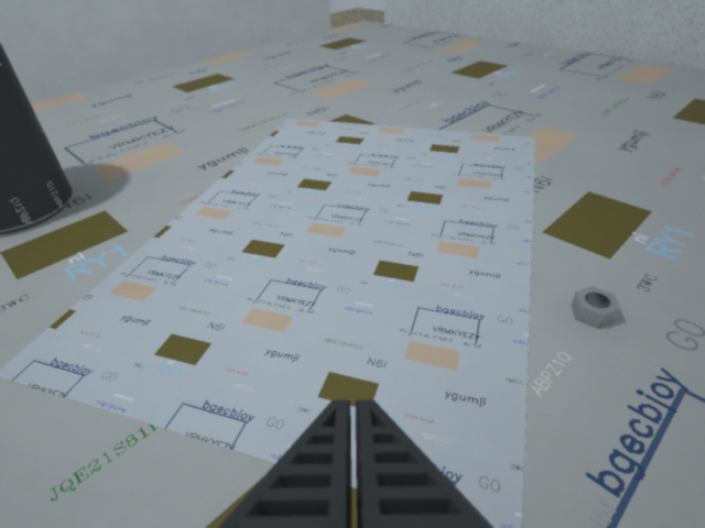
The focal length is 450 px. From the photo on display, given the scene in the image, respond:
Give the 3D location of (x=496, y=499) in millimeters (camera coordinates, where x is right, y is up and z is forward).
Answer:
(45, -73, 140)

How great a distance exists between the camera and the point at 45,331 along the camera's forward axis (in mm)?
207

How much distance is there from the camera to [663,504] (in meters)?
0.137

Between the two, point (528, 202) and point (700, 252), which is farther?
point (528, 202)

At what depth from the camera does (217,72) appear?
541mm

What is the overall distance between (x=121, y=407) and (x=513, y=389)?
0.492 feet

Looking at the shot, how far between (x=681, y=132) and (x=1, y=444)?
45.2 centimetres

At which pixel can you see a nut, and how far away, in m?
(594, 314), 0.190 m

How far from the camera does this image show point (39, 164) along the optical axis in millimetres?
271

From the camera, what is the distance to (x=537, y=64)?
503mm

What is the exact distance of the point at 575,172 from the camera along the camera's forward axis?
0.303 meters

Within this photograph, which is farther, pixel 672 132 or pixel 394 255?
pixel 672 132

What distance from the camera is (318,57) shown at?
57.1cm

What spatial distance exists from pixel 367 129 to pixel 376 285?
20.0 centimetres

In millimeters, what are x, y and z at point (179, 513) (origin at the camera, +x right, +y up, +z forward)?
(-54, -78, 141)

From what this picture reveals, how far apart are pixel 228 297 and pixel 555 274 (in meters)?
0.161

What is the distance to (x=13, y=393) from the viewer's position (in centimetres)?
18.1

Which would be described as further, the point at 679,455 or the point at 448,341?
the point at 448,341
